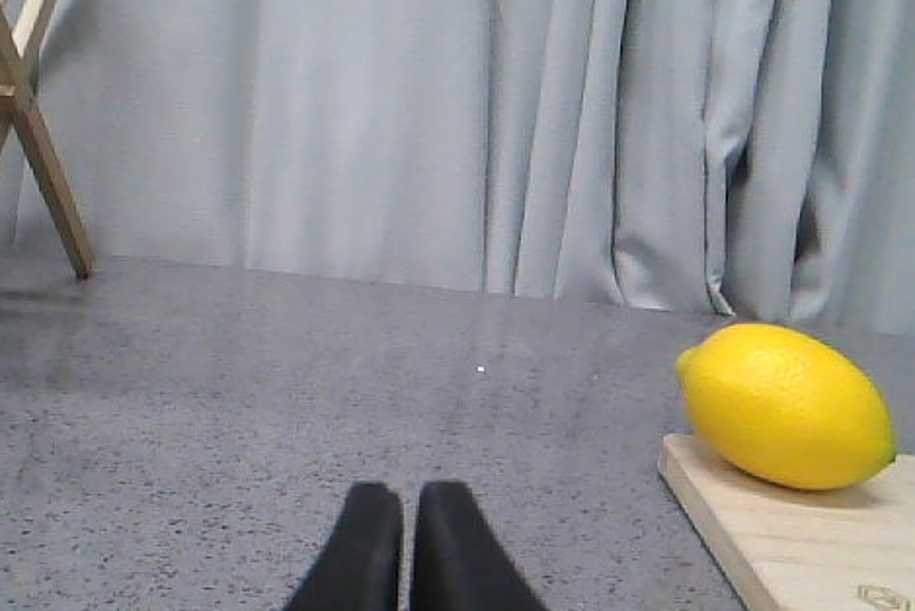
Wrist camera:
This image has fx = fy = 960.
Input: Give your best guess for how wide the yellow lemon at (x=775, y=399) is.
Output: 6.3 cm, roughly.
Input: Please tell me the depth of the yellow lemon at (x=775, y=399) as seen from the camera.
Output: Roughly 39.0 cm from the viewpoint.
